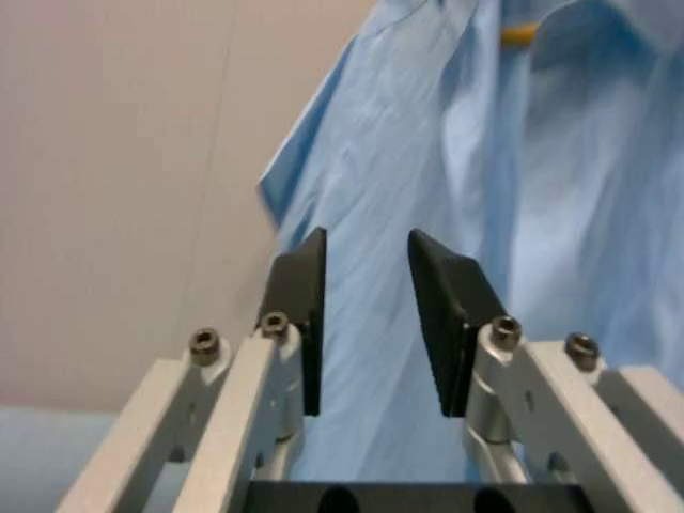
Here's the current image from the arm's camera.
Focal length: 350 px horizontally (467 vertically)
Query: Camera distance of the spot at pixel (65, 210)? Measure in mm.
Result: 406
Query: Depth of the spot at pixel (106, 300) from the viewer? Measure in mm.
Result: 427
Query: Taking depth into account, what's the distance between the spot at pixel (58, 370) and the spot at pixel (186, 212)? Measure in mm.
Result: 206
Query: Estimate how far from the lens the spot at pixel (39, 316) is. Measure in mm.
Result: 404
